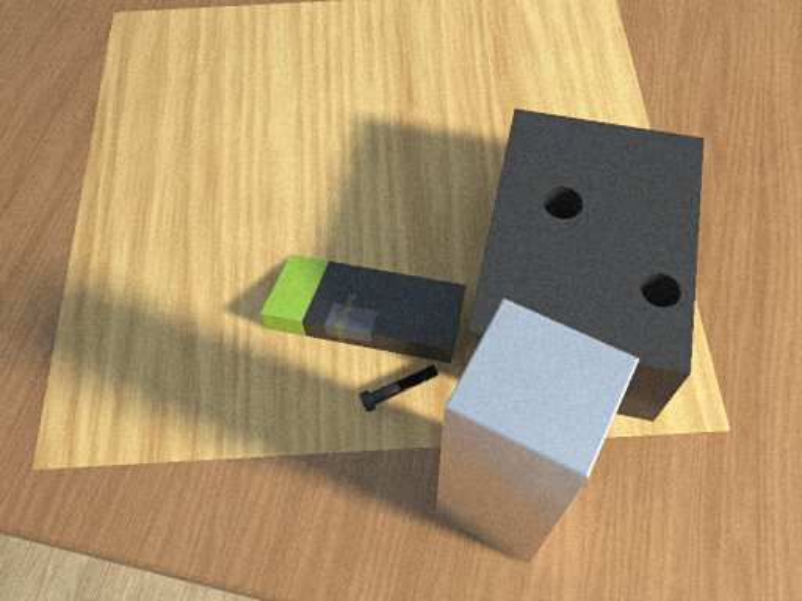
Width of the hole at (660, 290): 0.020 metres
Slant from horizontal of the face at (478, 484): 90°
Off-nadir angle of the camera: 29°
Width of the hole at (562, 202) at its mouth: 0.022 metres
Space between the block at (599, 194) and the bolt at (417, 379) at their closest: 0.014 metres
